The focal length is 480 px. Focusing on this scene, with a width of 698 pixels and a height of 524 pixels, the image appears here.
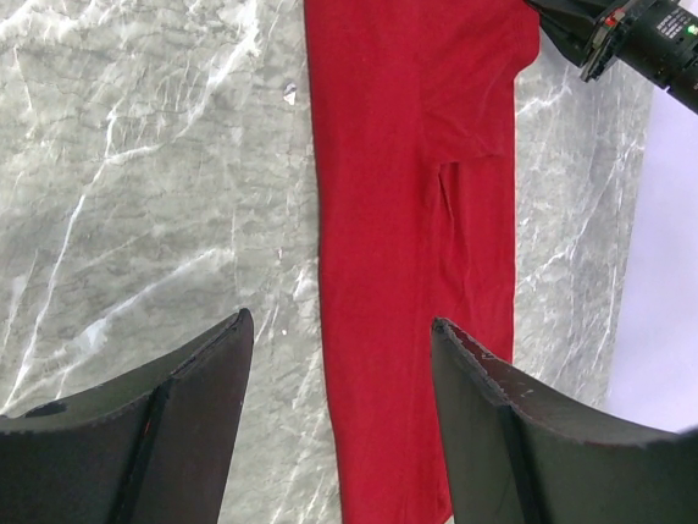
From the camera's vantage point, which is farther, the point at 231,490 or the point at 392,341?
the point at 392,341

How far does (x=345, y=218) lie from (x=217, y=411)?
0.24m

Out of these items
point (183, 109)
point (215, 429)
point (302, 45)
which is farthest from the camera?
point (302, 45)

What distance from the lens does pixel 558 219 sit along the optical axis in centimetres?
55.5

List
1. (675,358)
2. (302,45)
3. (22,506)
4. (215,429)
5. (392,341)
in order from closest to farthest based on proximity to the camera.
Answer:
(22,506)
(215,429)
(302,45)
(392,341)
(675,358)

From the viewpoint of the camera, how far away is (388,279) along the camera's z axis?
38.3 cm

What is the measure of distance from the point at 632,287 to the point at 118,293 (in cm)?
71.8

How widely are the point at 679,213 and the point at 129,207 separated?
0.72 m

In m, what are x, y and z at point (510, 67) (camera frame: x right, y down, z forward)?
(0.151, -0.181, 0.444)

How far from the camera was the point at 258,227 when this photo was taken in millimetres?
314

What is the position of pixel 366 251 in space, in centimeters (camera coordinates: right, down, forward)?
(1.4, -0.8, 36.6)

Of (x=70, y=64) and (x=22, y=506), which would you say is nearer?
(x=22, y=506)

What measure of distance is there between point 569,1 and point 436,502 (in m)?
0.49

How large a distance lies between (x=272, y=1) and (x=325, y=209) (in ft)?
0.44

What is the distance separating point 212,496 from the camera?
0.11 meters

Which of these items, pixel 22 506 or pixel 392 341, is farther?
pixel 392 341

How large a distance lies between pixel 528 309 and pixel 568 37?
28.2 centimetres

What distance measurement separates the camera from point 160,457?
8.4cm

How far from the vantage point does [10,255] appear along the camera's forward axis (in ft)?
0.77

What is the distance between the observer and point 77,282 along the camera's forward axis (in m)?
0.25

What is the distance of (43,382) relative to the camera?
0.817ft

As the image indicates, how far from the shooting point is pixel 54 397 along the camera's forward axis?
0.25 m

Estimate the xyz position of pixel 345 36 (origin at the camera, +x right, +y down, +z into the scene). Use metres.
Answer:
(-0.002, -0.154, 0.327)
